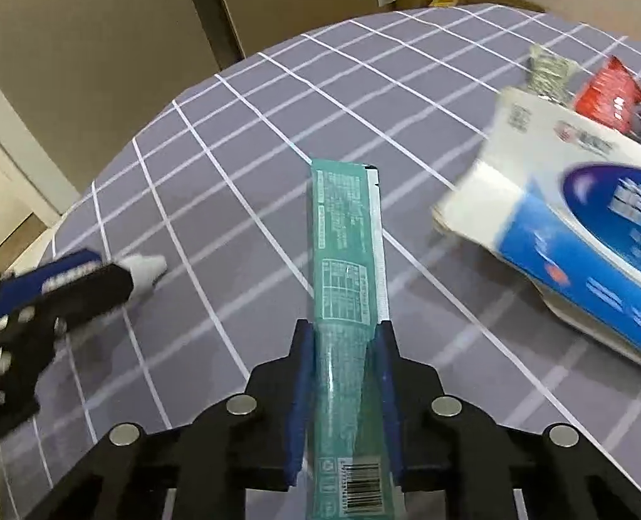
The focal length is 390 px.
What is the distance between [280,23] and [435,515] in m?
0.912

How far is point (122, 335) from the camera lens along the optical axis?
0.153 m

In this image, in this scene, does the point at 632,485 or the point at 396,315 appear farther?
the point at 396,315

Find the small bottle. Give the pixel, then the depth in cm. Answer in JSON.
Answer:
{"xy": [148, 265], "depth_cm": 15.8}

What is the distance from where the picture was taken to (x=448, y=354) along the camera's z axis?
12.3 cm

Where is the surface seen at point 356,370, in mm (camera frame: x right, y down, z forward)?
(12, 36, 123)

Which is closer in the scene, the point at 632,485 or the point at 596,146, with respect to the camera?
the point at 632,485

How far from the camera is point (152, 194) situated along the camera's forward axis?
198 mm

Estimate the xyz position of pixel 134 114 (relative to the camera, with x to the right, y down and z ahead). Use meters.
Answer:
(-0.385, -0.289, 0.684)

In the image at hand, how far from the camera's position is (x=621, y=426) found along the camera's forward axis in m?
0.092

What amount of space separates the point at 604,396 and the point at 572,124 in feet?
0.323

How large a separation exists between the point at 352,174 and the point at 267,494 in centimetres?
13.4

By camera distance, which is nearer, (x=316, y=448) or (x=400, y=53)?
(x=316, y=448)

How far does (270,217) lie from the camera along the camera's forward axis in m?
0.171

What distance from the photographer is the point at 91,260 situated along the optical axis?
0.156 meters

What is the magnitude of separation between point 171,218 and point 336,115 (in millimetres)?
103

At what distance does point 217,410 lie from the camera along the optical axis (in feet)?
0.262

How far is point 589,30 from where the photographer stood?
0.212 m
